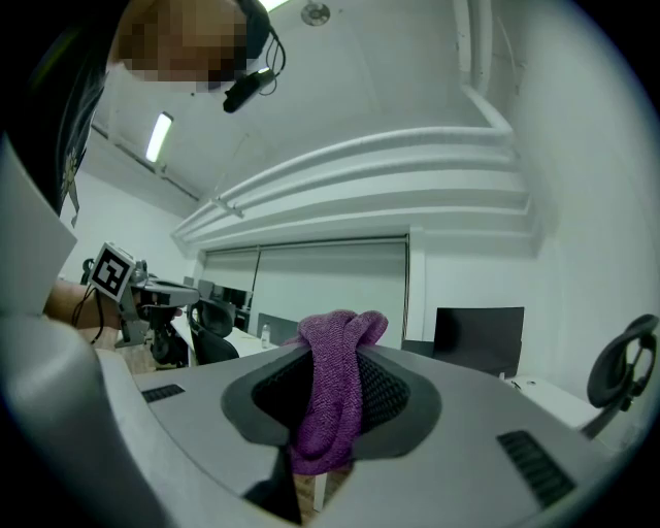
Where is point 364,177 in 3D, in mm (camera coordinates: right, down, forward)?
(206, -571, 949)

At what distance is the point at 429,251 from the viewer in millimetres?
979

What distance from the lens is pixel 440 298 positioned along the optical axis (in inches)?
34.68

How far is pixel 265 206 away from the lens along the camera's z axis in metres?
1.632

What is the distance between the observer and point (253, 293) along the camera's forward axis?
5.911ft

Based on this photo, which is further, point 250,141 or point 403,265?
point 250,141

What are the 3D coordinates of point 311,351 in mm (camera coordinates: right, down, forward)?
(-14, 57, 93)

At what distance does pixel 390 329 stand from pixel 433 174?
4.064 ft

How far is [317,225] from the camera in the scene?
139.6cm

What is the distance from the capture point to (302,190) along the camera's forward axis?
1141mm

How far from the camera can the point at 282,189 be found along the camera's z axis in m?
1.177

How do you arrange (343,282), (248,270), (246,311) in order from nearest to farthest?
(343,282)
(246,311)
(248,270)

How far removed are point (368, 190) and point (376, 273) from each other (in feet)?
2.253

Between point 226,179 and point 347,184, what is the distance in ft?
9.025

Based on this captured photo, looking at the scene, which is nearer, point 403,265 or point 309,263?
point 403,265

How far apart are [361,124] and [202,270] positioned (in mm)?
3535

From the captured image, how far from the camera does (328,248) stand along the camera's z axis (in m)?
1.537
